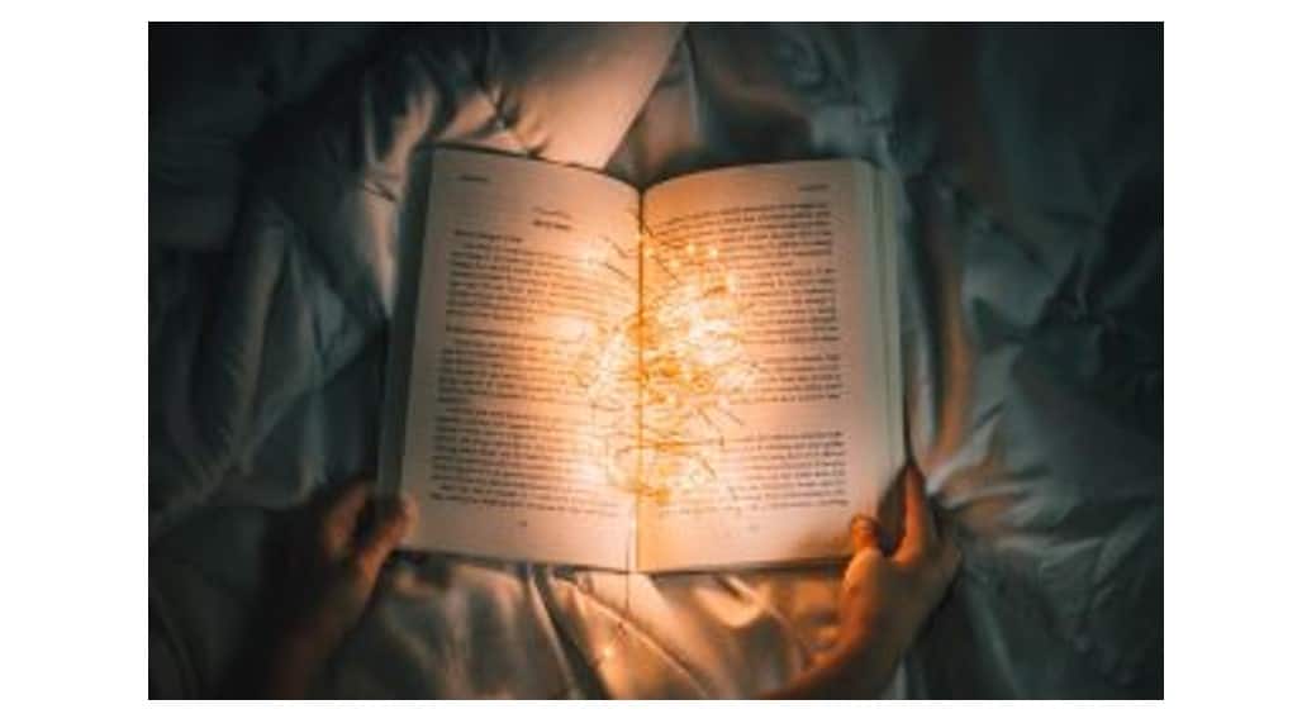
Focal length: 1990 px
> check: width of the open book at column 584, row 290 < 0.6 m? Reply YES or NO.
YES
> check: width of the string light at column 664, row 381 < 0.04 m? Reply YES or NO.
NO
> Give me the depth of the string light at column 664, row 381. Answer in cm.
~101.9 cm
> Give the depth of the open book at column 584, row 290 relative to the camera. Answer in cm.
~102.7 cm
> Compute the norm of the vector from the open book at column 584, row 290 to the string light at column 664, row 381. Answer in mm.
~63 mm
